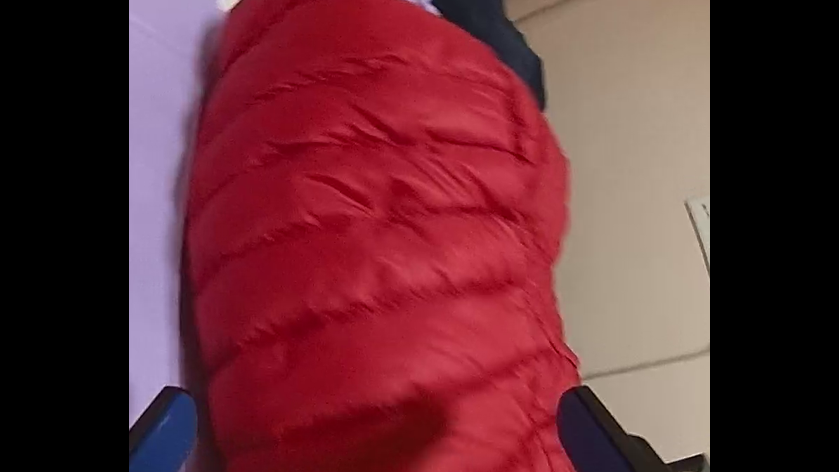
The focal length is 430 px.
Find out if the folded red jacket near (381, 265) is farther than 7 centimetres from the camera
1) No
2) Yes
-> 2)
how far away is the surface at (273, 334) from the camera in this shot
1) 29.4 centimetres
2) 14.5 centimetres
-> 2)
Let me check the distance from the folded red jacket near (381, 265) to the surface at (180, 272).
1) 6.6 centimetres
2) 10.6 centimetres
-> 2)
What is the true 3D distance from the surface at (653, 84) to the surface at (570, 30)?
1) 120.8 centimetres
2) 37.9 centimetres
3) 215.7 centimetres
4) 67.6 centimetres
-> 2)
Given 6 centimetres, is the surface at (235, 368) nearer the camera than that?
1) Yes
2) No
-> 2)
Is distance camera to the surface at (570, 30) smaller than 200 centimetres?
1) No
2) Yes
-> 2)
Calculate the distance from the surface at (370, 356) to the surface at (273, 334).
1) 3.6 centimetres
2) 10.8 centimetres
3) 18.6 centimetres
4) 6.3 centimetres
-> 1)
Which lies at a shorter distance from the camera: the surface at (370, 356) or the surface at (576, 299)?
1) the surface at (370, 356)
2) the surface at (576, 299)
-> 1)
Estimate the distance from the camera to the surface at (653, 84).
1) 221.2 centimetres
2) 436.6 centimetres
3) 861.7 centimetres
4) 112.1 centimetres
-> 4)
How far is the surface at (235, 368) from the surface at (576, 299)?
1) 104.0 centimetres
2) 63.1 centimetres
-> 1)
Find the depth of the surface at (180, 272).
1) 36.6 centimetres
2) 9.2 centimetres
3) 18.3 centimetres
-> 3)
